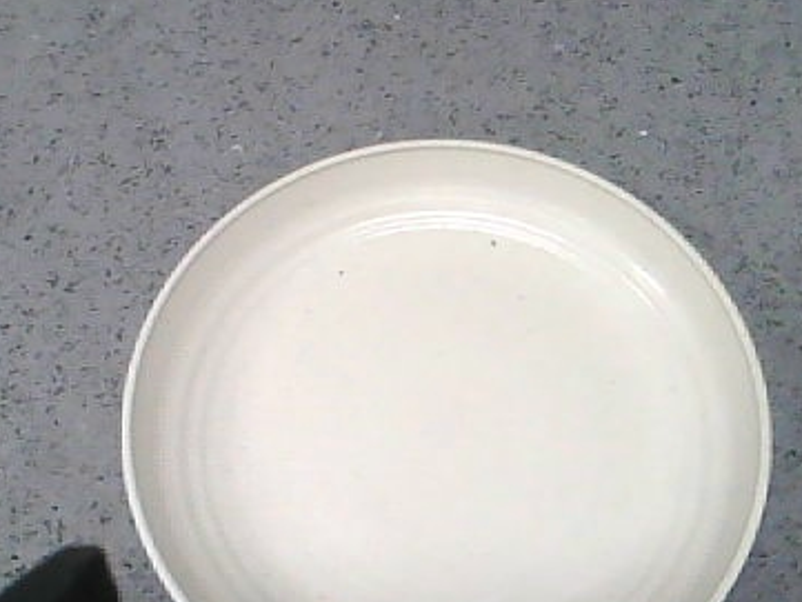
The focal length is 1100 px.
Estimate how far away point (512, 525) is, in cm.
33.5
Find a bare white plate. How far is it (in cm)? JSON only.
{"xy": [449, 443], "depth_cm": 34.6}
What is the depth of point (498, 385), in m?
0.356
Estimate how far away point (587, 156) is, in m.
0.414
